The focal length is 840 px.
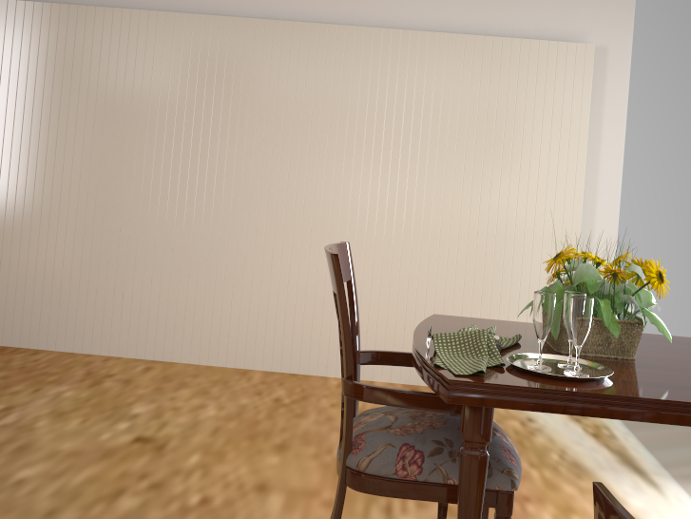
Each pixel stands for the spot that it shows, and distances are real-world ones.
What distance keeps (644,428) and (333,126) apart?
2226 mm

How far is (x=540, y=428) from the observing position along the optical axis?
4.06m

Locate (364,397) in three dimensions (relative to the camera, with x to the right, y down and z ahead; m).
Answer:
(0.04, 0.27, 1.70)

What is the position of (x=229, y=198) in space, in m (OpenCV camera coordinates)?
(-0.65, -0.34, 4.69)

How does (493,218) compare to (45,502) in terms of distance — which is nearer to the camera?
(45,502)

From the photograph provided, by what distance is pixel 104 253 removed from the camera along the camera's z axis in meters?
4.77

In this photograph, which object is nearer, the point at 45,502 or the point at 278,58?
the point at 45,502

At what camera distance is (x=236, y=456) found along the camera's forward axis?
132 inches

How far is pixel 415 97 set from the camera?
15.0ft

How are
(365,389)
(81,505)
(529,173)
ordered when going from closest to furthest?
1. (365,389)
2. (81,505)
3. (529,173)

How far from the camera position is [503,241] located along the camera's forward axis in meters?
4.61

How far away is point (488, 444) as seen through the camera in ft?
5.51

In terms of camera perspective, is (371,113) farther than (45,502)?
Yes

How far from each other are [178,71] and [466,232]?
1.84 m

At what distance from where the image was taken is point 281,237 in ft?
15.4

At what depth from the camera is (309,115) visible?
182 inches

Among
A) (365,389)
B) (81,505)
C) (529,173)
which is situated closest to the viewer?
(365,389)

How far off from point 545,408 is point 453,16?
138 inches

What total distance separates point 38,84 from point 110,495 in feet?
8.91

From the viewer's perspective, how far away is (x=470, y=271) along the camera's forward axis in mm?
4637

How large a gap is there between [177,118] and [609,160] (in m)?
2.42

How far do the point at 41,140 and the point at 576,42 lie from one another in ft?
10.0

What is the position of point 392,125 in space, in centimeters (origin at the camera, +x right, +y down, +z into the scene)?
(26, -74, 459)
